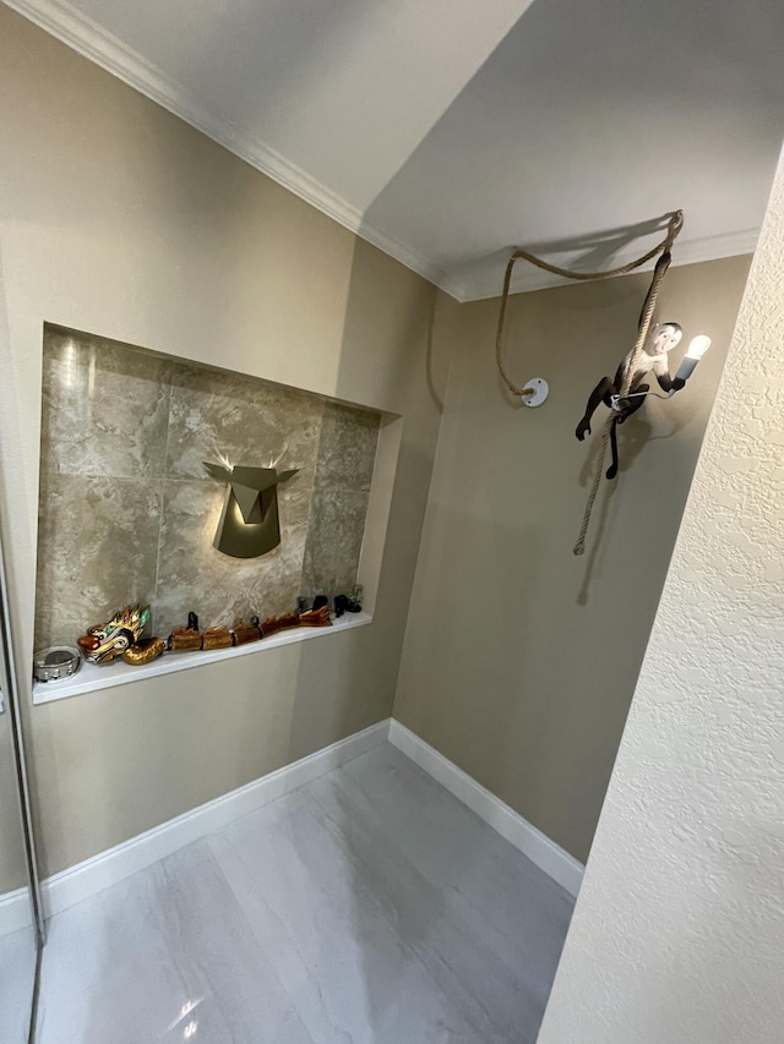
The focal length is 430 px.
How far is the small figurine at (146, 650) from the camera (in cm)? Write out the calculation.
Edges: (123, 662), (165, 641)
True size ≈ 14.5 cm
Size in the image = sqrt((165 - 123)^2 + (662 - 641)^2) = 47 px
Depth = focal length * true size / size in the image = 430 * 14.5 / 47 = 132.7 cm
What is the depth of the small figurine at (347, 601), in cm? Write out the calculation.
Edges: (354, 585), (353, 614)
True size ≈ 13.2 cm
Size in the image = sqrt((354 - 353)^2 + (614 - 585)^2) = 29 px
Depth = focal length * true size / size in the image = 430 * 13.2 / 29 = 195.7 cm
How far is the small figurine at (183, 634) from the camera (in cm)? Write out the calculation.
Edges: (191, 611), (191, 651)
True size ≈ 13.3 cm
Size in the image = 651 - 611 = 40 px
Depth = focal length * true size / size in the image = 430 * 13.3 / 40 = 143.0 cm
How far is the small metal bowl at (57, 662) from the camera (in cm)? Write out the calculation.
Edges: (33, 664), (80, 664)
True size ≈ 13.1 cm
Size in the image = 80 - 33 = 47 px
Depth = focal length * true size / size in the image = 430 * 13.1 / 47 = 119.9 cm
